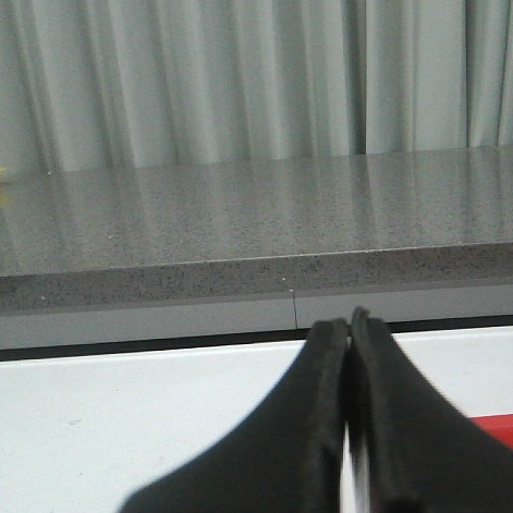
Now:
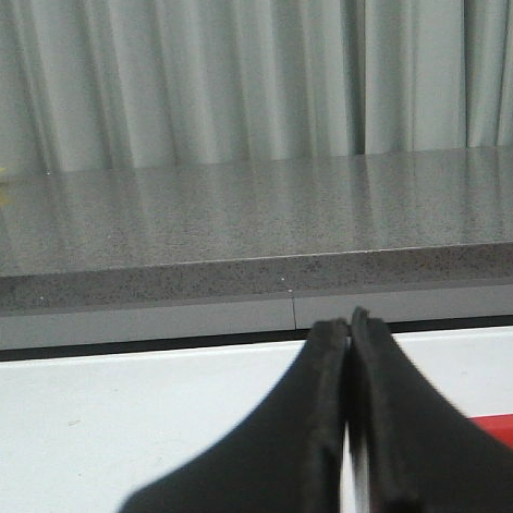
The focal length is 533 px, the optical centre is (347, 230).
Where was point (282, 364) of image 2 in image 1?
[282, 364]
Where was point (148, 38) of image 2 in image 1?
[149, 38]
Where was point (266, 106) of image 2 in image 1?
[267, 105]
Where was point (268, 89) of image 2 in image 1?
[269, 89]
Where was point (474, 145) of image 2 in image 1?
[475, 145]
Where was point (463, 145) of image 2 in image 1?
[464, 145]
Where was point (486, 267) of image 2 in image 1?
[487, 267]
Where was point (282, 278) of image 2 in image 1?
[283, 277]
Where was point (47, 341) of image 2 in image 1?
[48, 340]
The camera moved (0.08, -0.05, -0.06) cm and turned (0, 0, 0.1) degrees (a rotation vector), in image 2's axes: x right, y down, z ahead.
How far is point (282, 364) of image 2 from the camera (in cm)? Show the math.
Match in image 1: (282, 364)
Lens distortion: small
Corrected for the turn = (282, 364) rotated by (0, 0, -0.1) degrees = (282, 364)
Shift in x = 282 − 282 = 0 px, too small to triangulate
Depth ≈ 52.8 cm
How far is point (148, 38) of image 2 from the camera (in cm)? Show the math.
Match in image 1: (149, 38)
Lens distortion: small
Corrected for the turn = (149, 38) rotated by (0, 0, -0.1) degrees = (149, 38)
Shift in x = 149 − 148 = 1 px, too small to triangulate
Depth ≈ 98.9 cm
